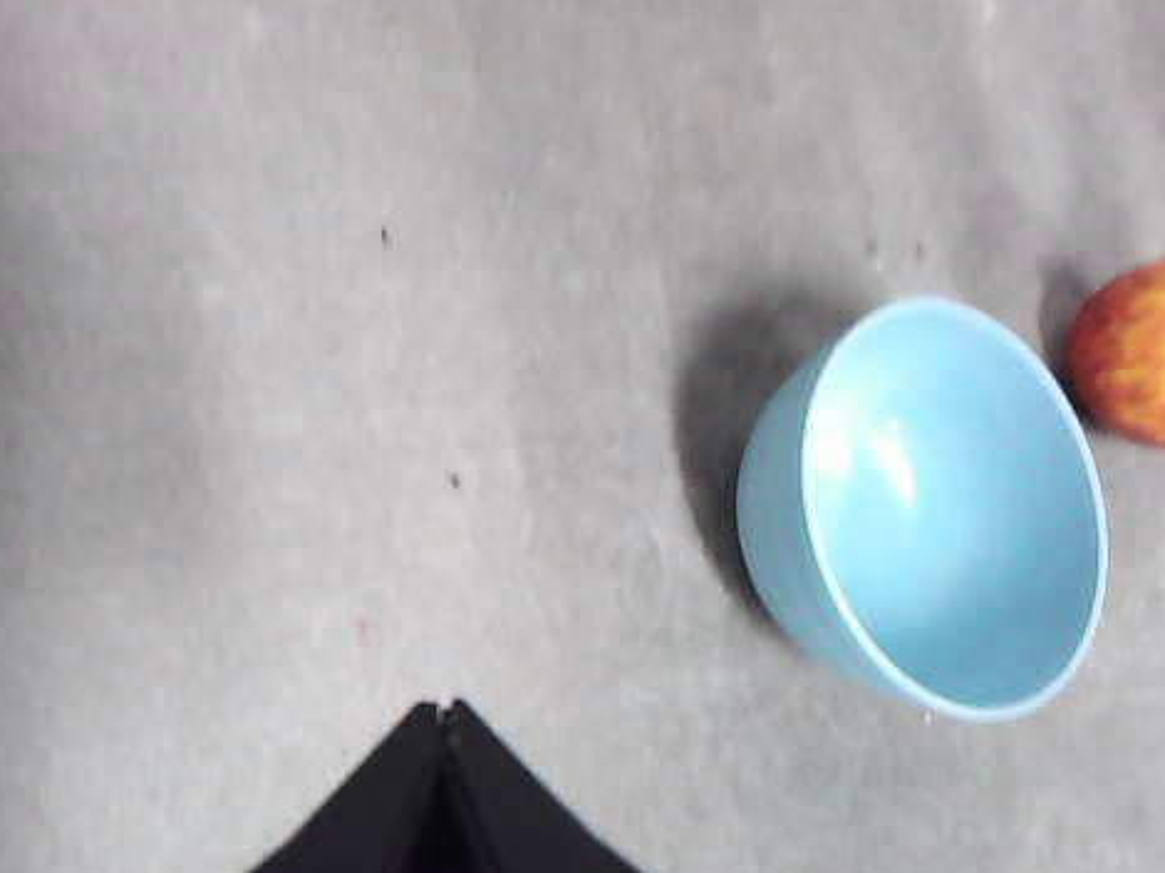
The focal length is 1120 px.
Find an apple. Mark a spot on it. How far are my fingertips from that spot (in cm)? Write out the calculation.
Where the fingertips would meet: pixel (449, 780), depth ≈ 12.3 cm
Apple: pixel (1141, 348), depth ≈ 41.2 cm
Ahead = object depth - fingertip depth = 41.2 - 12.3 = 28.9 cm
Right of the fingertips ≈ 25.4 cm
Down from the fingertips ≈ -8.8 cm
Total distance = √(ahead² + right² + down²) = √(28.9² + 25.4² + (-8.8)²) = 39.5 cm
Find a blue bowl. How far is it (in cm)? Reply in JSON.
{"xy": [920, 507], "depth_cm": 37.8}
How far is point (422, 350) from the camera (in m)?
0.318
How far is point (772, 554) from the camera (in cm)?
31.8
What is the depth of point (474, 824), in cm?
9.9
